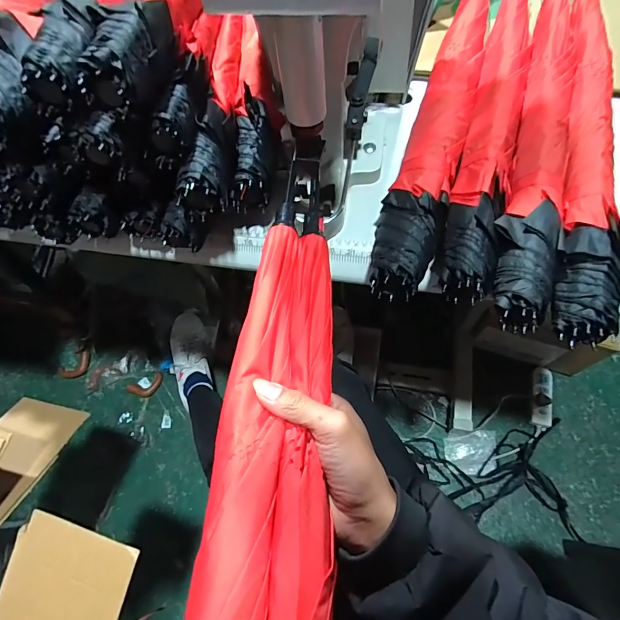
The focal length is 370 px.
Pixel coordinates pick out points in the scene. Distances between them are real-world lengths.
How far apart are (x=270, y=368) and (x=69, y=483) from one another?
41.14 inches

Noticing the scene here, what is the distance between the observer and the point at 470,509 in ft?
3.009

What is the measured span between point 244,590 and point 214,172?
0.338 m

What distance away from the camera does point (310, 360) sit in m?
0.308

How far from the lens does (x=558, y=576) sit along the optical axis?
0.854 metres

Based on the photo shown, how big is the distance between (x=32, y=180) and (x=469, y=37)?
1.847 feet

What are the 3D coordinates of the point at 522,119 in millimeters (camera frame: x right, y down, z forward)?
(262, -234, 461)

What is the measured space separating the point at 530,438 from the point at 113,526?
1.125 metres

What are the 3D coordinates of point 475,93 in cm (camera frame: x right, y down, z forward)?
(21.1, -27.5, 47.8)

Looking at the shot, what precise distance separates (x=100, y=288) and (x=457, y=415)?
0.996m

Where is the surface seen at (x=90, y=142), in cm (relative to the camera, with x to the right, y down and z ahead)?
(-19.6, -15.0, 34.2)

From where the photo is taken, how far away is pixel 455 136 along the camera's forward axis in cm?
43.5

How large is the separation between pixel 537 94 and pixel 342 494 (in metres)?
0.510

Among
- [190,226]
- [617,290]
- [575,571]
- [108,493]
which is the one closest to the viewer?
[617,290]

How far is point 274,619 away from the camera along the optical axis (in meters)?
0.220

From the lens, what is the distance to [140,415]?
3.547 feet

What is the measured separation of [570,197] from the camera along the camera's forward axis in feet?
1.278

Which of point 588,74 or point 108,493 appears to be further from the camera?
point 108,493

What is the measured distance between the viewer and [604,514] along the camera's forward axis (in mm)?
882

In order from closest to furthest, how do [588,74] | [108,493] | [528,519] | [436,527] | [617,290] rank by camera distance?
1. [436,527]
2. [617,290]
3. [588,74]
4. [528,519]
5. [108,493]

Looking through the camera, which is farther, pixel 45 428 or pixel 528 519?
pixel 528 519

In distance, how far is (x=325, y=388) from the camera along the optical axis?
0.299 meters

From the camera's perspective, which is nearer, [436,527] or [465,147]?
[436,527]
